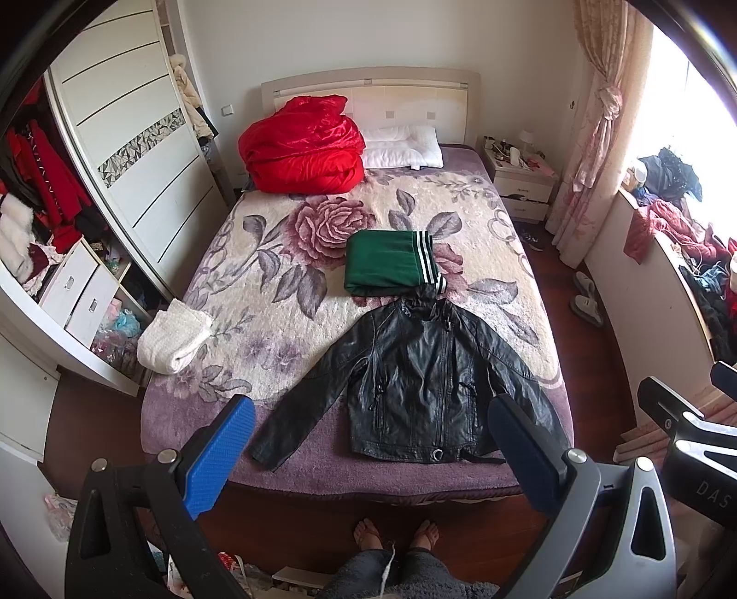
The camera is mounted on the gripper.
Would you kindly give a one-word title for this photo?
Bedroom
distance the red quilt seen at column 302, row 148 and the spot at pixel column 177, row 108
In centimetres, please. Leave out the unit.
111.5
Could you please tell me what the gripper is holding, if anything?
Nothing
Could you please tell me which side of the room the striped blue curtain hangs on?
The curtain is actually pinkish-beige rather than striped blue, and it hangs on the right side.
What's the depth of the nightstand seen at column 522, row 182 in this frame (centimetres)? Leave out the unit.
154.8
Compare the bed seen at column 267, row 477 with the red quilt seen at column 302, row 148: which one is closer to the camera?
bed
